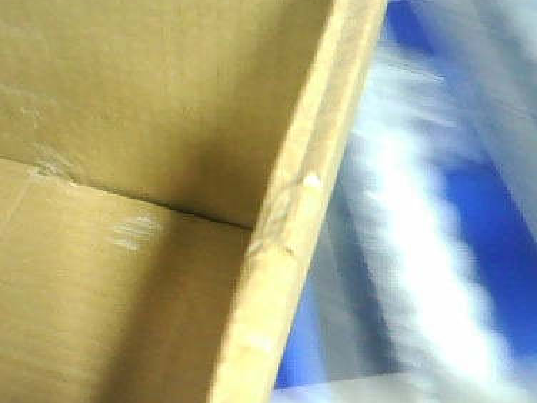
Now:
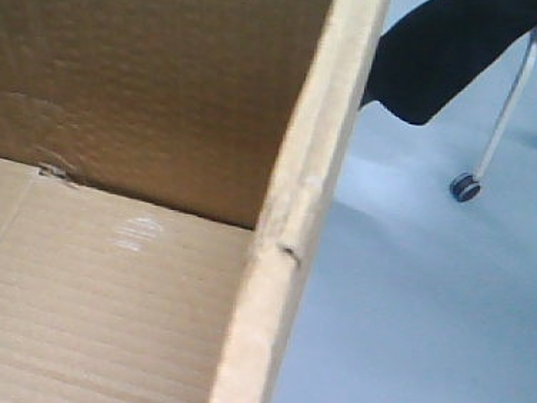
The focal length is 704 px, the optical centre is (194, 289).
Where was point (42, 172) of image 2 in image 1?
[40, 171]
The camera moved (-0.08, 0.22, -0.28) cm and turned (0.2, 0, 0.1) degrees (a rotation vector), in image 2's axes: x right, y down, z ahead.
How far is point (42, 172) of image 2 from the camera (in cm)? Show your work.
Same point in image 1: (40, 171)
Lens distortion: small
Without the rotation = (40, 171) rotated by (-0.2, 0, -0.1) degrees = (40, 174)
Parallax in x = 40 - 42 = -2 px, too small to triangulate
Depth by eye ≈ 37.5 cm
